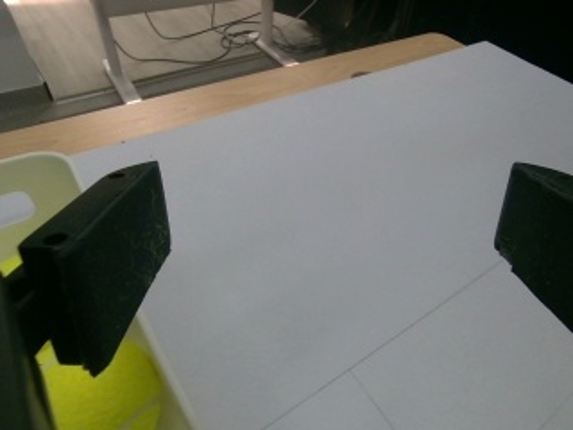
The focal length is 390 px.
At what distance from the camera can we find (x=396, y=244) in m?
0.31

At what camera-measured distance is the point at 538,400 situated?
23.2 centimetres

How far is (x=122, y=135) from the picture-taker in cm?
43.3

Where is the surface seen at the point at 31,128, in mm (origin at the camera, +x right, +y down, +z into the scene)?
(-278, -95, 434)

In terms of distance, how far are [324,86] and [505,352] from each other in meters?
0.36

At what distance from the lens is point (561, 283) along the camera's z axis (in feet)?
0.24

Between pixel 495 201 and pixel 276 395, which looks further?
pixel 495 201

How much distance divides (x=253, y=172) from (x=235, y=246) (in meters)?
0.09

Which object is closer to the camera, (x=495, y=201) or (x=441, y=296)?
(x=441, y=296)

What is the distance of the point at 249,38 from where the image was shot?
84.38 inches

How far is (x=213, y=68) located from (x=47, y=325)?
6.491ft

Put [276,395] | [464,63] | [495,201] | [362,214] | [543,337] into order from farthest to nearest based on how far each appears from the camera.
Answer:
[464,63] > [495,201] > [362,214] > [543,337] > [276,395]

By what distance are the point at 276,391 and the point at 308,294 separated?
0.231 ft

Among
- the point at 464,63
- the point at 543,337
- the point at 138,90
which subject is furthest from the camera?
the point at 138,90

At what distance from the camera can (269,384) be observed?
0.750 ft

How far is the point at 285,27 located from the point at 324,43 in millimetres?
343

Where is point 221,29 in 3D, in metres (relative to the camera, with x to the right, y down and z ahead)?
(-0.367, -1.046, 2.196)

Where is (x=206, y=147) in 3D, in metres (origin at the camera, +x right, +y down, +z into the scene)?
(-0.079, -0.067, 0.393)

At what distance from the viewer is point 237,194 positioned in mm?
346

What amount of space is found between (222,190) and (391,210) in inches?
5.94

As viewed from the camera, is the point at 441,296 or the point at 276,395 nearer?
the point at 276,395

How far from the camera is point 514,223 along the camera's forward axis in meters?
0.09

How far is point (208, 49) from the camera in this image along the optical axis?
2.03 meters
